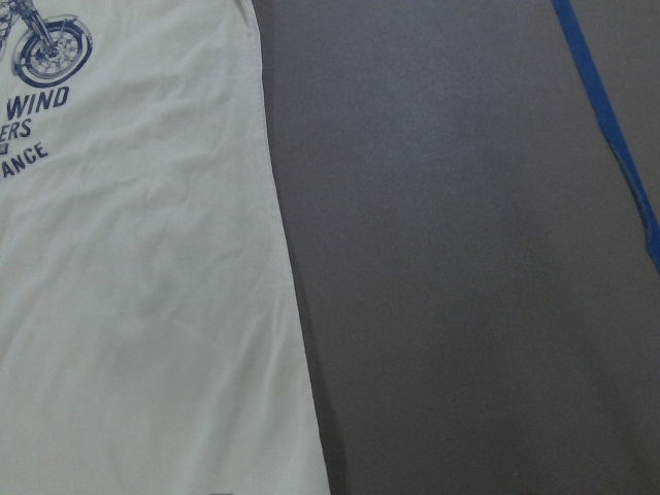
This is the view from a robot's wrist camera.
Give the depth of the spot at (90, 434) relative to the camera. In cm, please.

21.7

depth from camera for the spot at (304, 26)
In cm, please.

28.6

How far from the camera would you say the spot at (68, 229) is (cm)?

25.3

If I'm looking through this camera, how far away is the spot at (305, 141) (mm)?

260

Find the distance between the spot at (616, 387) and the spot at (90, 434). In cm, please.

23.4

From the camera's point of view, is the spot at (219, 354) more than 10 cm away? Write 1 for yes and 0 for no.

1

